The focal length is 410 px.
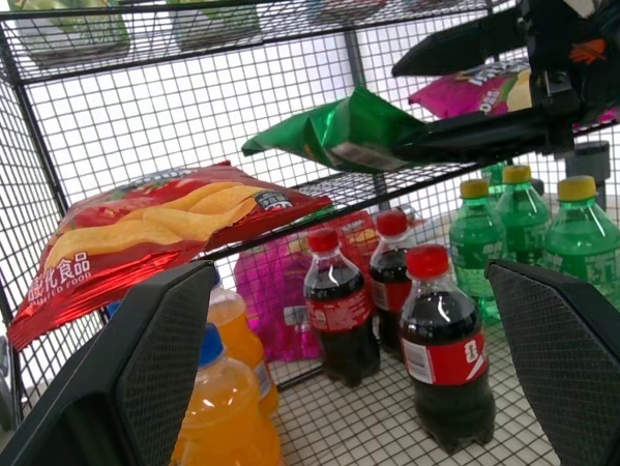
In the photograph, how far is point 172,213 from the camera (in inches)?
8.33

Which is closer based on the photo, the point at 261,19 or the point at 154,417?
the point at 154,417

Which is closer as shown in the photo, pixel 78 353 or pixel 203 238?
pixel 78 353

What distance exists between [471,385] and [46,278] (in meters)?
0.27

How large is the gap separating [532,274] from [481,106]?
0.875 ft

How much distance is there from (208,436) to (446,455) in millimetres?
184

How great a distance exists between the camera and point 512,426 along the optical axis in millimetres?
315

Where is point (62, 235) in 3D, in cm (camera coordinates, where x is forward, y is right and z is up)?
(19.0, -11.6, -0.1)

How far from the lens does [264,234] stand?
204 mm

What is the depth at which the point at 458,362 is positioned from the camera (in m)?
0.28

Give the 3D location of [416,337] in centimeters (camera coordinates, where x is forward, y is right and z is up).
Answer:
(28.6, 7.5, -7.4)

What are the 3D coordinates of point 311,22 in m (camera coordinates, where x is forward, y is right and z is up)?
(0.357, 0.001, 0.187)

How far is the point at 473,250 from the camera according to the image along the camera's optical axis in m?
0.41

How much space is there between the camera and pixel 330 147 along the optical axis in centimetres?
23.4

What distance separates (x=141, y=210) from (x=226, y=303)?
15.9 cm

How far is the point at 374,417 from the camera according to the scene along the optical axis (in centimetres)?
35.7

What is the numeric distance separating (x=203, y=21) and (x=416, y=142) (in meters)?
0.20

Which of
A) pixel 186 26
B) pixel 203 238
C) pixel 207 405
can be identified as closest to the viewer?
pixel 203 238

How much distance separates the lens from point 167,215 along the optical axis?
20.8cm

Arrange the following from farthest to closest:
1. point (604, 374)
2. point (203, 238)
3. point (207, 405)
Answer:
1. point (207, 405)
2. point (203, 238)
3. point (604, 374)

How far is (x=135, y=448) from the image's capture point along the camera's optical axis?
0.06 m

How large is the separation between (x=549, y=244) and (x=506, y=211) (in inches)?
3.34

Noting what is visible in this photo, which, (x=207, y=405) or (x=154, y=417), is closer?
(x=154, y=417)
